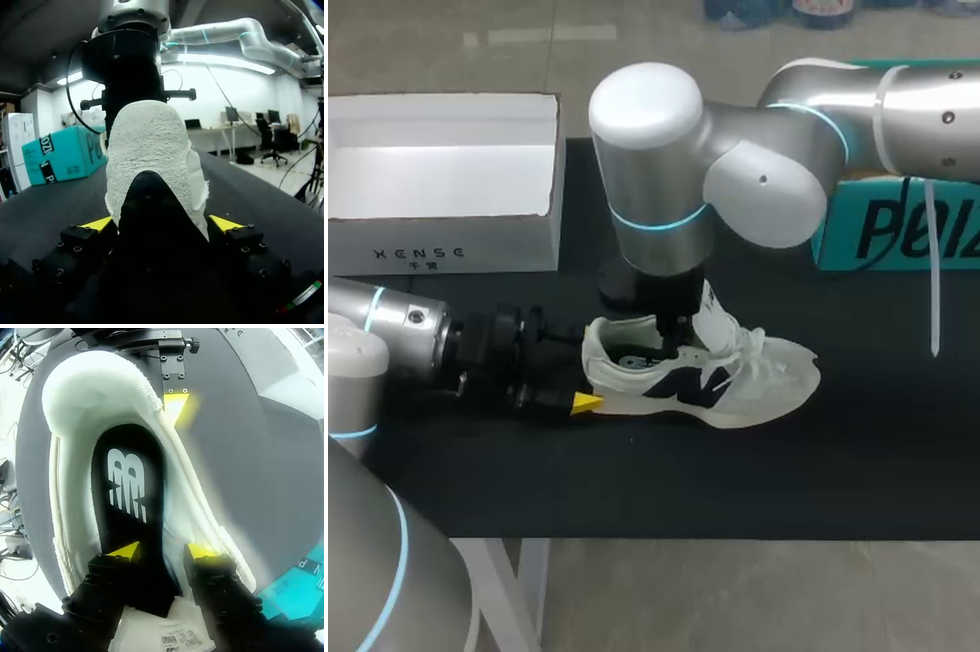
Input: Is pixel (45, 530) nearer than 6 centimeters to the camera or not?
A) Yes
B) No
Output: B) No
Input: How far apart are the black insole at (126, 480) and pixel (230, 484) in real space, point to point?
A) 6.8 centimeters
B) 39.1 centimeters
C) 21.8 centimeters
D) 12.2 centimeters
Output: D) 12.2 centimeters
Input: what's the real distance pixel (259, 583) to pixel (176, 395)
A) 33.0 centimeters
B) 67.7 centimeters
Output: A) 33.0 centimeters
Input: Give me the depth of pixel (260, 530).
A) 35.2 centimeters
B) 17.1 centimeters
C) 8.3 centimeters
Output: B) 17.1 centimeters
